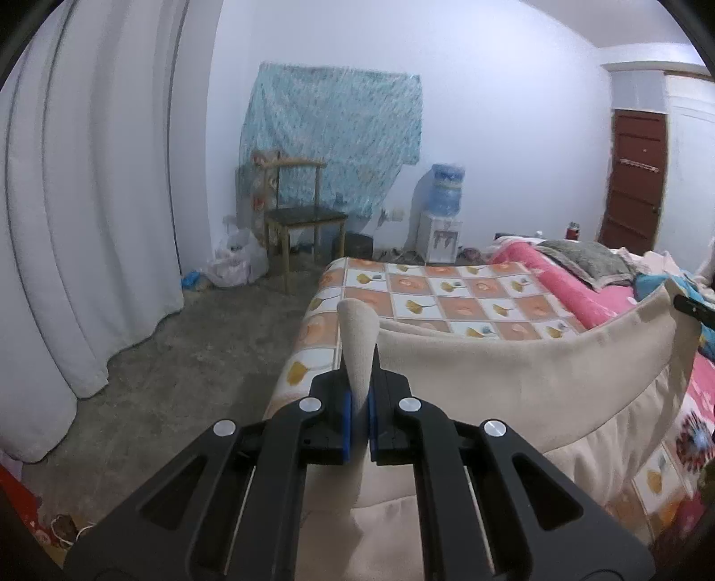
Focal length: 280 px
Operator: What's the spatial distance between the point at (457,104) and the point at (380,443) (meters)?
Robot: Best guess: 2.31 metres.
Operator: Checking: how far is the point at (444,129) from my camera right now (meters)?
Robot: That's 1.80 metres.
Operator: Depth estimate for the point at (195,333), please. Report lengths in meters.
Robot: 1.10 metres, roughly.
